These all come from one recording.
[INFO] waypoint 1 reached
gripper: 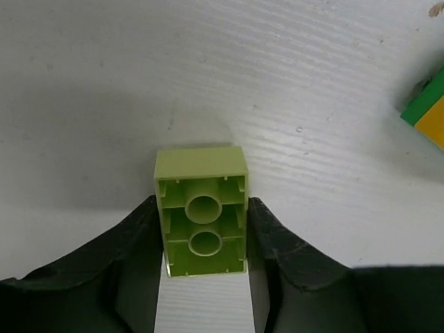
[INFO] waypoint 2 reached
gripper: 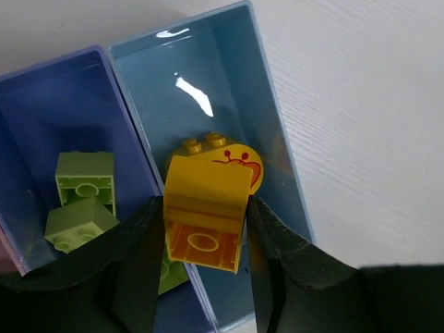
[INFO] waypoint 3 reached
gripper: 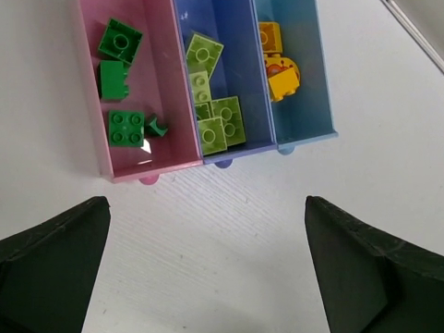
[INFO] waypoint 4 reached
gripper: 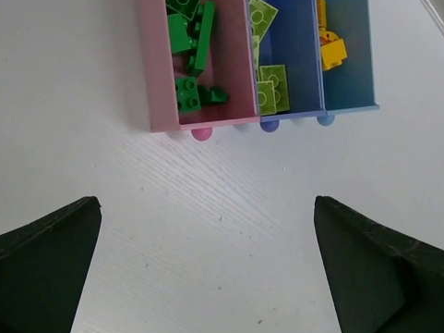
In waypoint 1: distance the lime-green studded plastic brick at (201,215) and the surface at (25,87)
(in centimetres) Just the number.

7.6

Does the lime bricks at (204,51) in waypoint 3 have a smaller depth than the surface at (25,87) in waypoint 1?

no

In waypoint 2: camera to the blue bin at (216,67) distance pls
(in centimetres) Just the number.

24.5

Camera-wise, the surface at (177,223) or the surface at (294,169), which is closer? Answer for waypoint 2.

surface at (177,223)

